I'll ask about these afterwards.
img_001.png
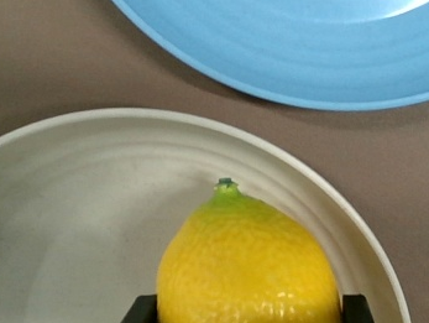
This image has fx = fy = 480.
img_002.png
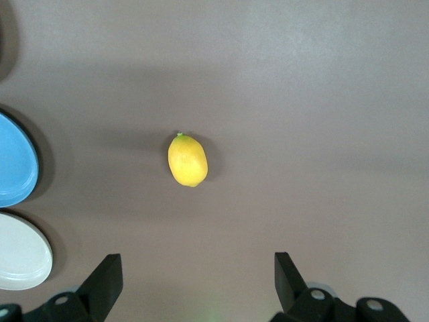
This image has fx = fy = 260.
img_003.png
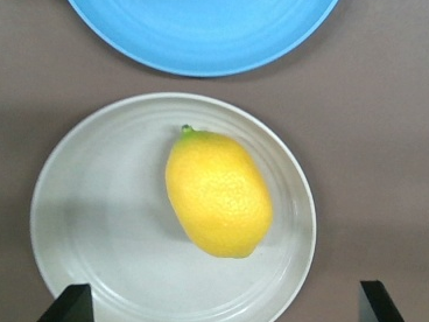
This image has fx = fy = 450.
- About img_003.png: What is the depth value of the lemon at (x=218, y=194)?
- 27.4 centimetres
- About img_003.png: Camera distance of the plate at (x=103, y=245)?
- 34.7 centimetres
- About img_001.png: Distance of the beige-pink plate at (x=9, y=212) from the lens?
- 18.6 centimetres
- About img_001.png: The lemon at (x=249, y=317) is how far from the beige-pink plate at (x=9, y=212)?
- 10.4 centimetres
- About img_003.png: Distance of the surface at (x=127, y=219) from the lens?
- 34.3 centimetres
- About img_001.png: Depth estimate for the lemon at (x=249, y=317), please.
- 12.7 centimetres
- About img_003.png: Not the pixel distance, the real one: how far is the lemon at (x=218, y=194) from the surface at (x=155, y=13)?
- 12.7 centimetres
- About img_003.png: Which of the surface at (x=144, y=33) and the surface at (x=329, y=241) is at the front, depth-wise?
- The surface at (x=144, y=33)
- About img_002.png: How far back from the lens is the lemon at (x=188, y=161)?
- 41.2 centimetres
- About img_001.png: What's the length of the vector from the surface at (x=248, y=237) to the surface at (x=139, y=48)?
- 8.4 centimetres
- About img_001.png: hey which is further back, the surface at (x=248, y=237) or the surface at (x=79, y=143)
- The surface at (x=79, y=143)
